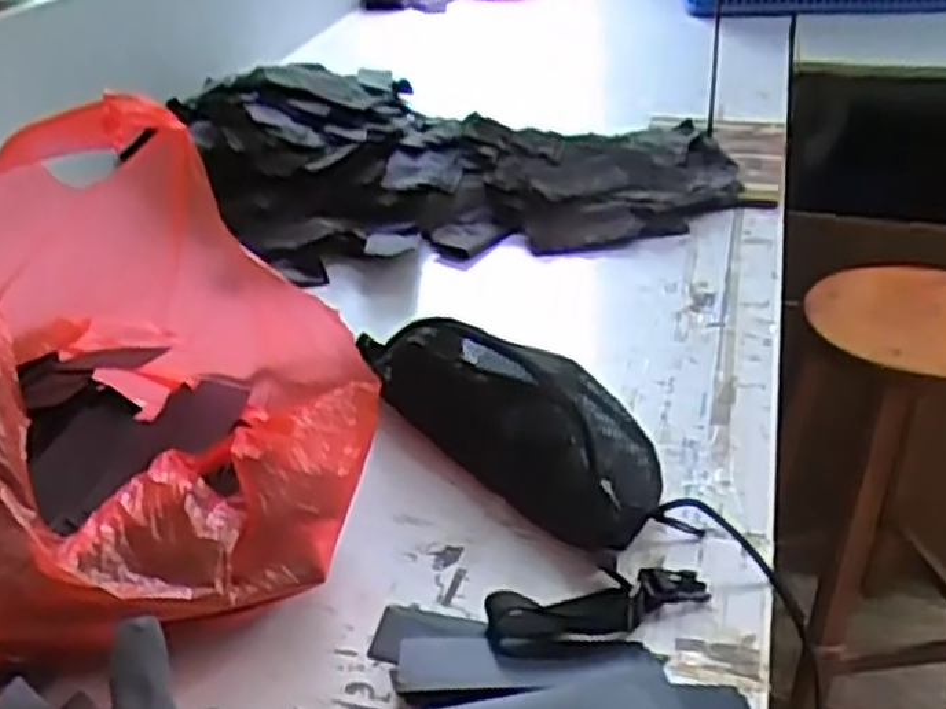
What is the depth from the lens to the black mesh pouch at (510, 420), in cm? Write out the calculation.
Opposite edges: (362, 334), (628, 546)
Actual size across the line of sight ~ 27.2 cm
Size in the image = sqrt((628 - 362)**2 + (546 - 334)**2) = 340 px
Focal length ~ 1000 px
Distance = focal length * actual size / size in the image = 1000 * 27.2 / 340 = 80.0 cm
